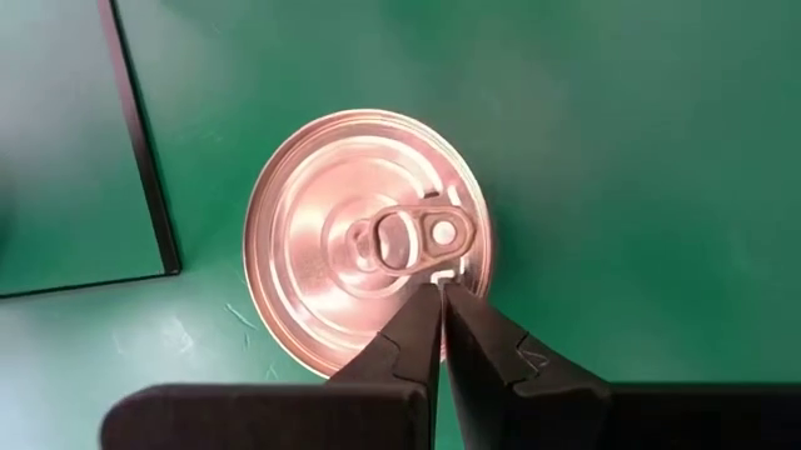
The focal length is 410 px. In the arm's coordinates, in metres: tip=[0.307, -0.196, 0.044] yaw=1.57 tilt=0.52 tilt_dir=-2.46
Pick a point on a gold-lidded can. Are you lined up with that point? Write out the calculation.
Gold-lidded can: at (367, 240)
Going straight down, the gripper lands at: (473, 284)
Error right in the picture ~ -0.023 m
Error up in the picture ~ 0.017 m
Picture right, in the arm's axes = (cos(yaw), sin(yaw)) = (cos(1.57), sin(1.57)) = (0.001, 1.000)
Picture up, in the arm's axes = (-sin(yaw), cos(yaw)) = (-1.000, 0.001)
Move = error right * picture right + error up * picture up = -0.023 * (0.001, 1.000) + 0.017 * (-1.000, 0.001) = (-0.017, -0.023) m
New position = tip + move = (0.307, -0.196) + (-0.017, -0.023) = (0.290, -0.219) m
Length of the move = sqrt((-0.017)**2 + (-0.023)**2) = 0.029 m
Lined up (within 0.02 m)? 0.029 >= 0.02, so no
